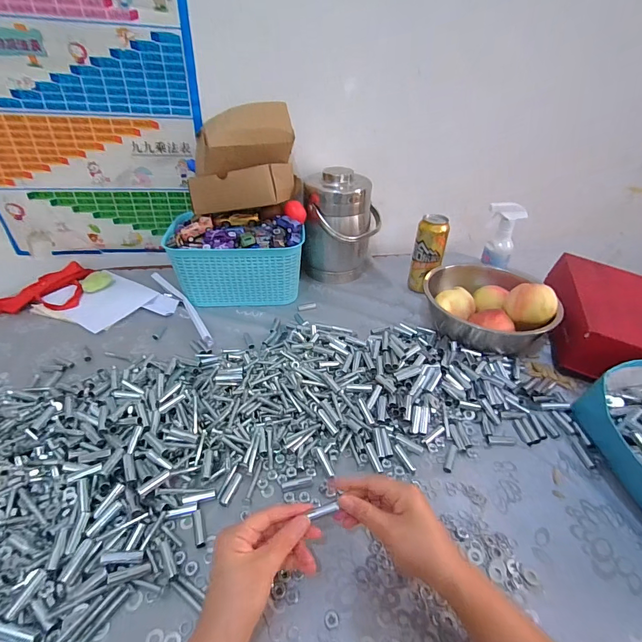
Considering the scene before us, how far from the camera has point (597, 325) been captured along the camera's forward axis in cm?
58.2

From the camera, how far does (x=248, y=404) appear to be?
0.52m

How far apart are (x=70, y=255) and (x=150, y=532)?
2.462ft

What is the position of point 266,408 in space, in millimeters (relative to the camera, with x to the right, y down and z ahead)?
(-79, 127, 521)

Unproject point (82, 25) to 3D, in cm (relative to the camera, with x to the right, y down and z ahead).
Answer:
(-42.2, -52.4, 63.7)

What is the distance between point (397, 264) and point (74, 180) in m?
0.76

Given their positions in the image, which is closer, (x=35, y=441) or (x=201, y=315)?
(x=35, y=441)

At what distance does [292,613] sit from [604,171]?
130.5 centimetres

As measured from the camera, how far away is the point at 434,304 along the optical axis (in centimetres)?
64.7

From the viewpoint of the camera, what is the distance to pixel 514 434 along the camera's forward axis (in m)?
0.52

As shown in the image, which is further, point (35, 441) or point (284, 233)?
point (284, 233)

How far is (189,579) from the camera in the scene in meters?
0.37

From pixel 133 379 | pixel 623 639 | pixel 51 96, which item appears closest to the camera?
pixel 623 639

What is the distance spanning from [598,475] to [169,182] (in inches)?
37.02

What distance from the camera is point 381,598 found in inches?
14.37

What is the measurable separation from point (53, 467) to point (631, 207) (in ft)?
4.74

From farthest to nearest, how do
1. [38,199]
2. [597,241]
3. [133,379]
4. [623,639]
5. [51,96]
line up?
[597,241]
[38,199]
[51,96]
[133,379]
[623,639]

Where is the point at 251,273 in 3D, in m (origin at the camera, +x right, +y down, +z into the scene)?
(-0.139, -0.095, 0.720)

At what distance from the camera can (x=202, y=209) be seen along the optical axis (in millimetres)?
727

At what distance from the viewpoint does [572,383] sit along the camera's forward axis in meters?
0.61

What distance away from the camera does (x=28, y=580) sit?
0.35 metres

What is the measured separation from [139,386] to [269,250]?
0.33m
